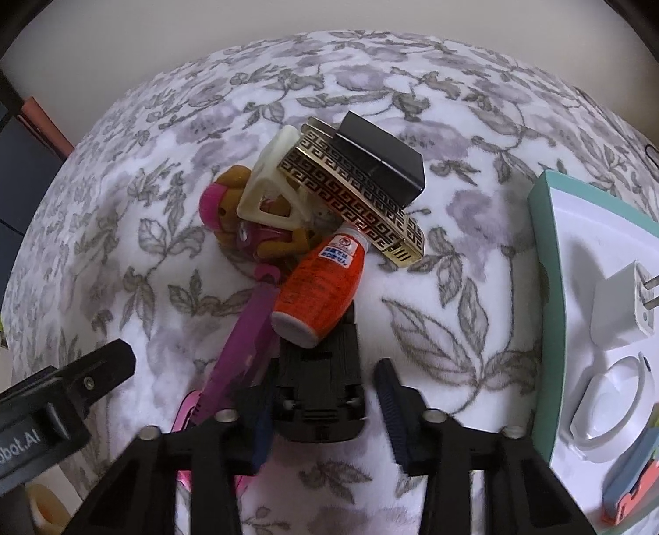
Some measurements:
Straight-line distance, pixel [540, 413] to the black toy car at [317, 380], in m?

0.12

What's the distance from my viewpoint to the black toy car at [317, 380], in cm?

9

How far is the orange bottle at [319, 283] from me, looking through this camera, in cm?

10

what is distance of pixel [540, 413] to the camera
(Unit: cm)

9

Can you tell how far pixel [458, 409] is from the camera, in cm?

10

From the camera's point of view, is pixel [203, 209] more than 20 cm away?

No.

